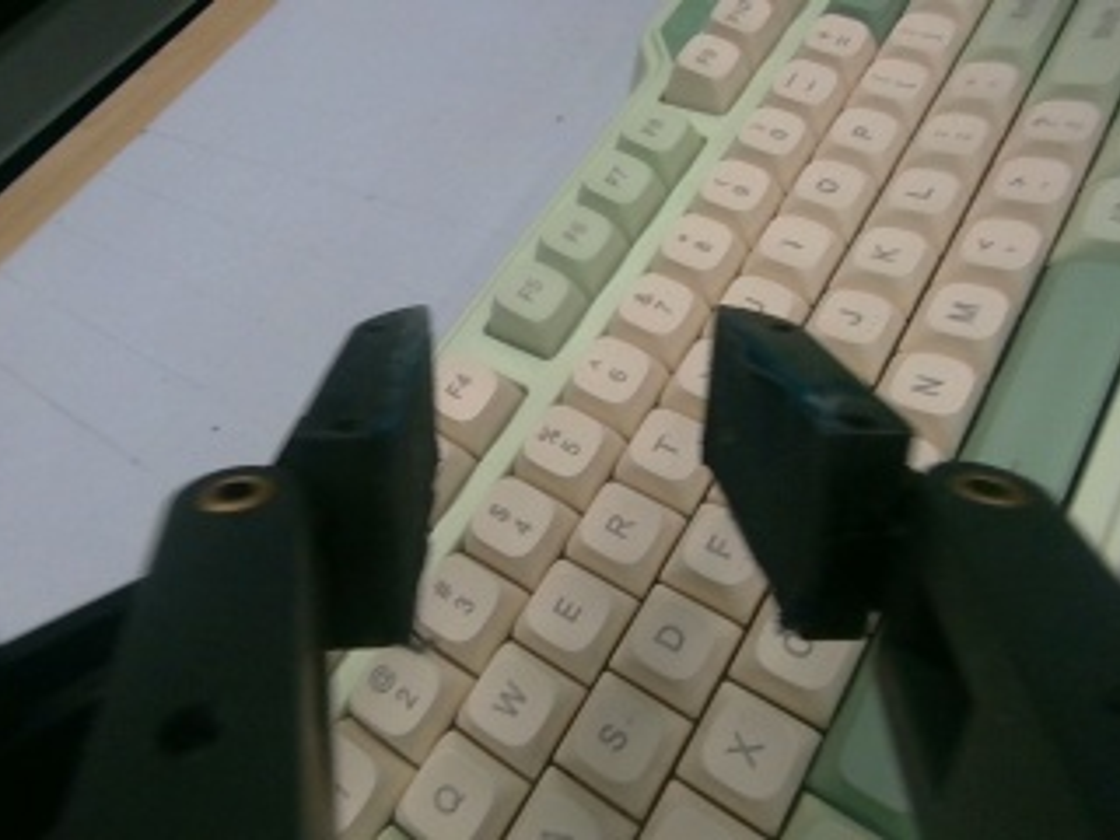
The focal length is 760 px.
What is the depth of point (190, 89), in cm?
35.6
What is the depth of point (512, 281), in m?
0.175
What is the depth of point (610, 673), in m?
0.135
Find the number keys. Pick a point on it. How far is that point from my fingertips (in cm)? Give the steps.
Where the fingertips would meet: at (566, 388), depth: about 10.8 cm
Number keys: at (561, 449), depth: about 15.4 cm
Ahead = object depth - fingertip depth = 15.4 - 10.8 = 4.6 cm
Right of the fingertips: about 0.1 cm
Down from the fingertips: about 1.0 cm
Distance = sqrt(ahead^2 + right^2 + down^2) = sqrt(4.6^2 + 0.1^2 + 1.0^2) = 4.7 cm
